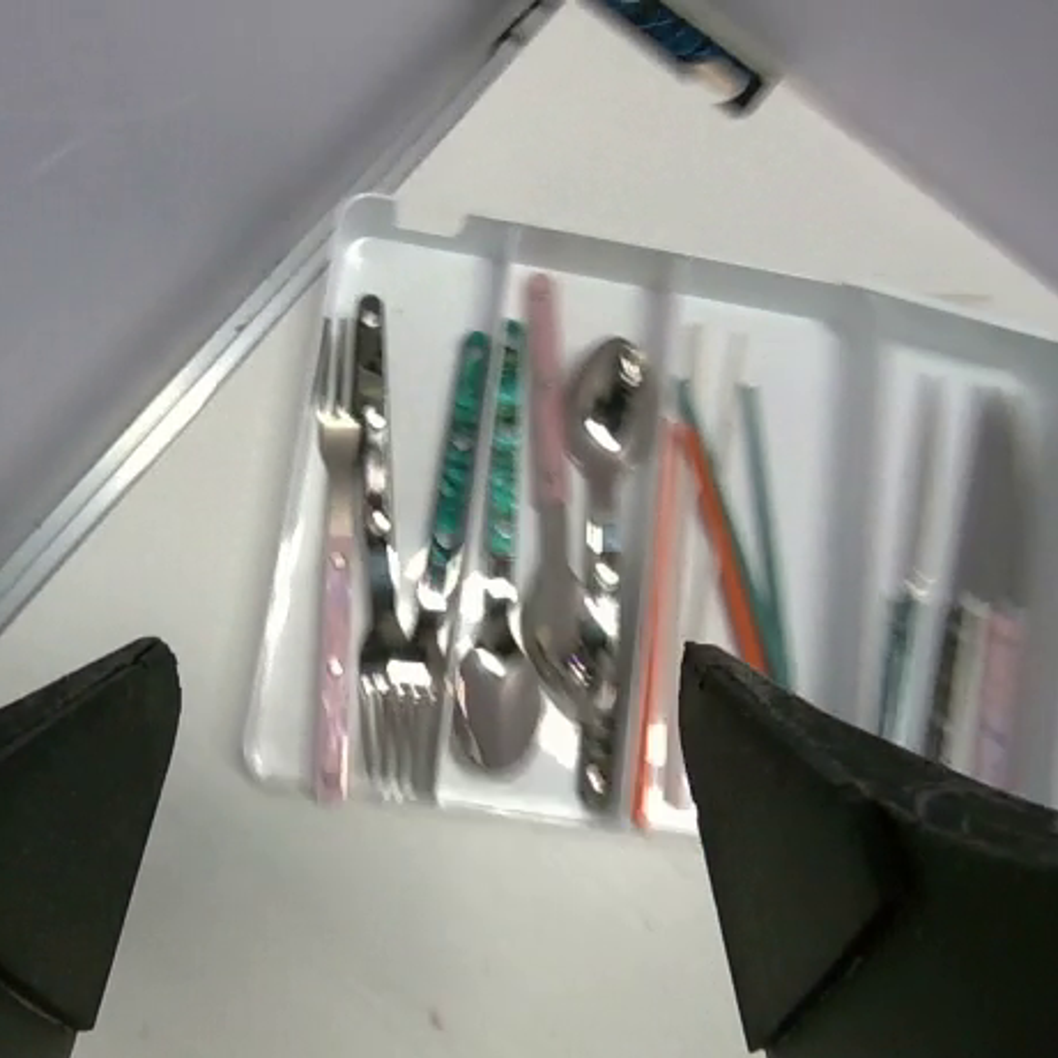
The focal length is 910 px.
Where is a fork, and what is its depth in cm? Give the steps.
Position in the image: (339, 426)
Edge pixels: (336, 799), (339, 334)
Size in pixels = √((339 − 336)² + (799 − 334)²) = 465 px
Physical size ≈ 21.2 cm
Depth = focal length × physical size / size in pixels = 910 × 21.2 / 465 = 41.5 cm
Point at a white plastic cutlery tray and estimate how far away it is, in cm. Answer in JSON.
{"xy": [838, 355], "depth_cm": 45.7}
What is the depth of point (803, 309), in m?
0.451
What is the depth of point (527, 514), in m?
0.423
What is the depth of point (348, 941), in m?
0.387
